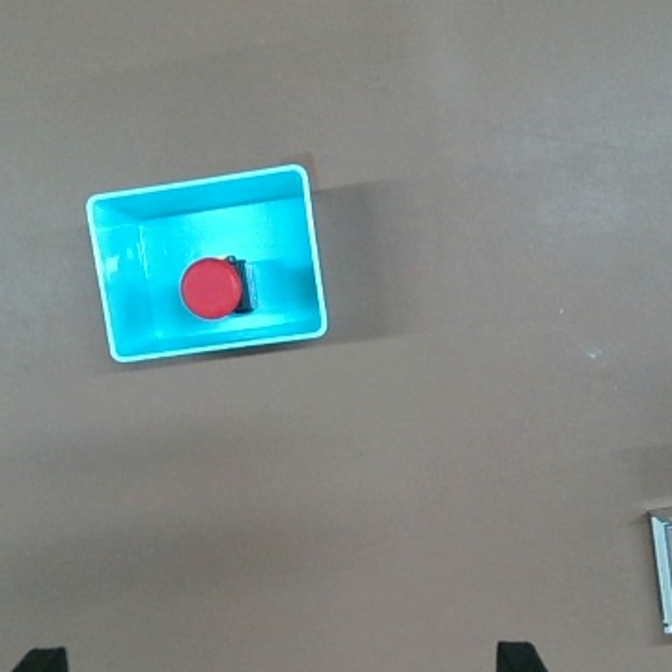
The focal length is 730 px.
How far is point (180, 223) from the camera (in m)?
0.531
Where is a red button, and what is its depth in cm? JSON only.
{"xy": [211, 288], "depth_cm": 45.4}
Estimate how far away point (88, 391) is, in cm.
55.4
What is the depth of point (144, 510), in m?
0.563
